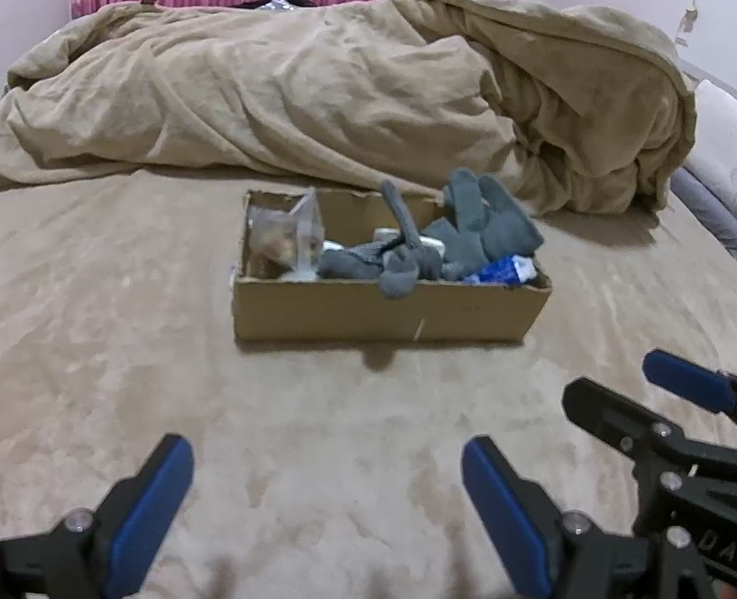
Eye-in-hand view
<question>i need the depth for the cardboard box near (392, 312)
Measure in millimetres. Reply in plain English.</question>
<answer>Approximately 292 mm.</answer>
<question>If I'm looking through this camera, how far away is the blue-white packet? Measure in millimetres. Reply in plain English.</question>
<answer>Roughly 290 mm.</answer>
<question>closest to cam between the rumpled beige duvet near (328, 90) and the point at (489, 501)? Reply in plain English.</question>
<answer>The point at (489, 501) is closer to the camera.</answer>
